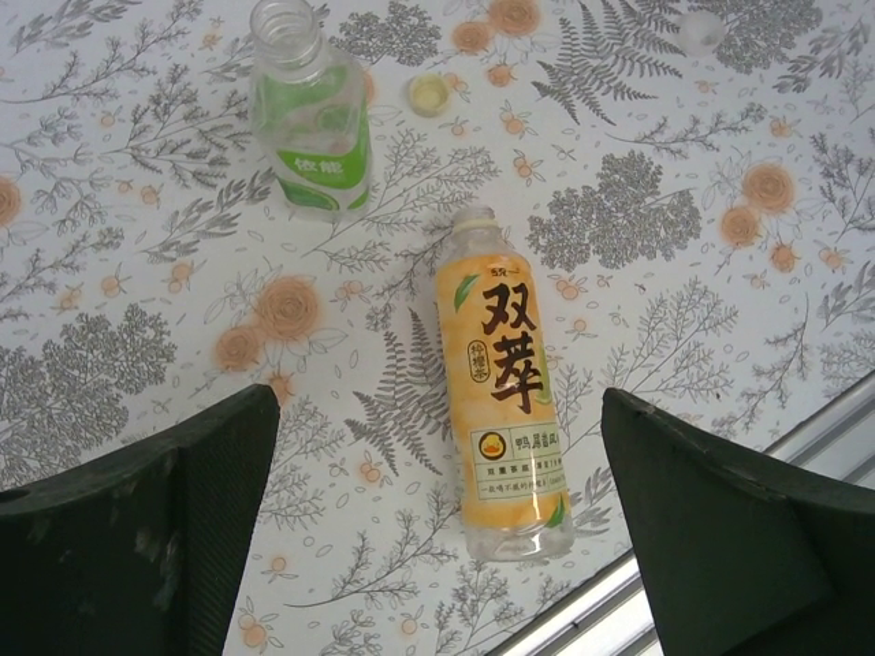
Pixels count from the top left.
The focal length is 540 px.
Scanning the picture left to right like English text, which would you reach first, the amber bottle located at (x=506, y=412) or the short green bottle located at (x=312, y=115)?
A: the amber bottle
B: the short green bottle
B
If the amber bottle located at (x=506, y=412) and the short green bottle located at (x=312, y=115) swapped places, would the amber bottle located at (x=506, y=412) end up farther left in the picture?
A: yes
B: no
A
